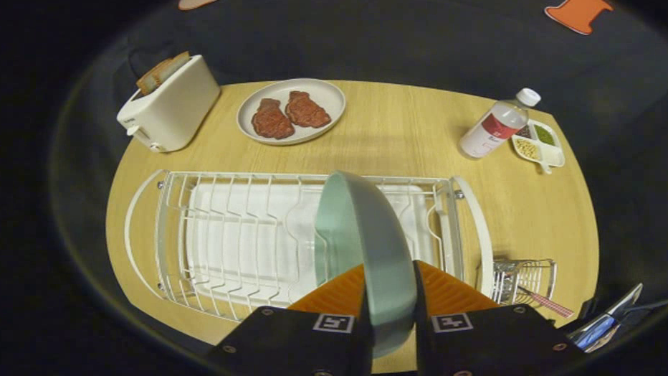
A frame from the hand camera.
- Depth reading at the surface at (391, 186)?
[1] 0.330 m [2] 0.602 m
- 1
- Depth reading at the surface at (238, 203)?
[1] 0.334 m [2] 0.540 m
- 1
- Depth reading at the small divided dish at pixel (539, 145)?
[1] 0.344 m [2] 0.172 m [3] 0.687 m
- 1
- Depth reading at the surface at (211, 63)?
[1] 0.433 m [2] 0.898 m
- 1
- Depth reading at the surface at (272, 255)?
[1] 0.305 m [2] 0.120 m [3] 0.191 m
- 1
- Depth reading at the white bottle at pixel (498, 125)?
[1] 0.160 m [2] 0.252 m
- 2
- Range to the surface at (414, 163)?
[1] 0.356 m [2] 0.650 m
- 1
- If I drew a straight line from the white bottle at pixel (498, 125) to the surface at (238, 203), how long would it be?
[1] 0.829 m [2] 0.188 m [3] 0.394 m [4] 1.741 m
- 3
